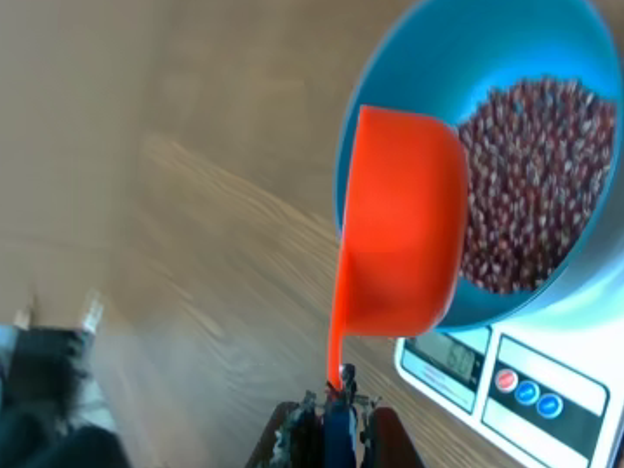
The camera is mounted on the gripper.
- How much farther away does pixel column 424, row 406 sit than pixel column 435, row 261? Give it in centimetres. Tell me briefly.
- 24.1 centimeters.
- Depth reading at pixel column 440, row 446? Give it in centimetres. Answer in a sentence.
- It's roughly 35.8 centimeters from the lens.
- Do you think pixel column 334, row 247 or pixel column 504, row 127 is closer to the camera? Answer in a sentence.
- It's pixel column 504, row 127.
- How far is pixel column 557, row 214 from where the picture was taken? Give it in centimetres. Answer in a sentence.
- Pixel column 557, row 214 sits about 26.5 centimeters away.
